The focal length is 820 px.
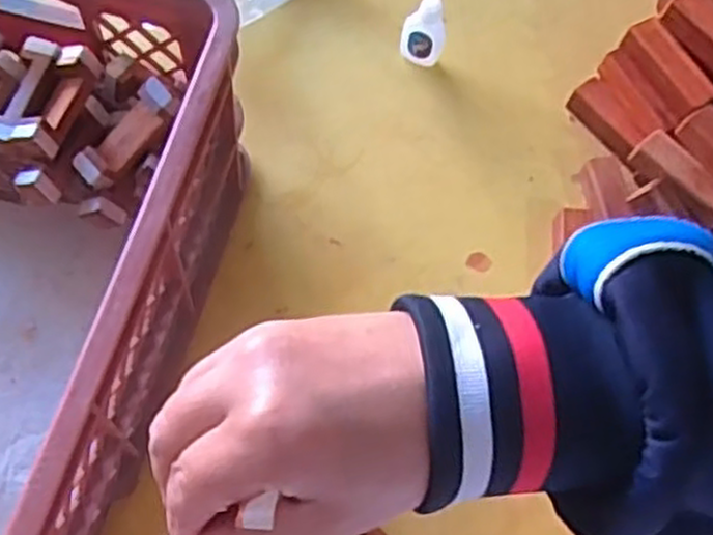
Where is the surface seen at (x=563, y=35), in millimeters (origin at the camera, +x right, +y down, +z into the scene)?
(161, -185, 708)

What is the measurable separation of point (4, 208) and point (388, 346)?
1.502 feet

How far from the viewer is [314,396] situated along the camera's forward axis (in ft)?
0.718

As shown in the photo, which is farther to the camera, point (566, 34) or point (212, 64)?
point (566, 34)

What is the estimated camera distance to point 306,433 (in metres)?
0.213

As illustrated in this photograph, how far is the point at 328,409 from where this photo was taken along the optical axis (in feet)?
0.714

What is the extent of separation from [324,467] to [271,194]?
17.04 inches

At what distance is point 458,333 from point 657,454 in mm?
62

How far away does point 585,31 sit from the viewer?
71.0cm

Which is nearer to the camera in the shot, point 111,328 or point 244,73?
point 111,328

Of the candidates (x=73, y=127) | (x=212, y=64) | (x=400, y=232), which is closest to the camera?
(x=212, y=64)

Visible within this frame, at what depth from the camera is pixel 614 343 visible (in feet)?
0.784

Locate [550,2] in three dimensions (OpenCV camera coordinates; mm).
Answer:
(154, -216, 723)

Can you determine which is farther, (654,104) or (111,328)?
(654,104)

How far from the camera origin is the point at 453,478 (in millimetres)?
234

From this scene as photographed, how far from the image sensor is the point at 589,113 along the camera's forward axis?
2.193 feet

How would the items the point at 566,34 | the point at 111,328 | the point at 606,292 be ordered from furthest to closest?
1. the point at 566,34
2. the point at 111,328
3. the point at 606,292

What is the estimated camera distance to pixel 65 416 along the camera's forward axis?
14.85 inches

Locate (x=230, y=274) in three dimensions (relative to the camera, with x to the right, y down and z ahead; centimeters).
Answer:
(-9.6, 0.5, 59.9)

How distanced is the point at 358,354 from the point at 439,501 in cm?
4.9

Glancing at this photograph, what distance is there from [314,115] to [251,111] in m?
0.050

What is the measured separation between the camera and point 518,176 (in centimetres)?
65.9

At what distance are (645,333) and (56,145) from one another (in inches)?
15.41
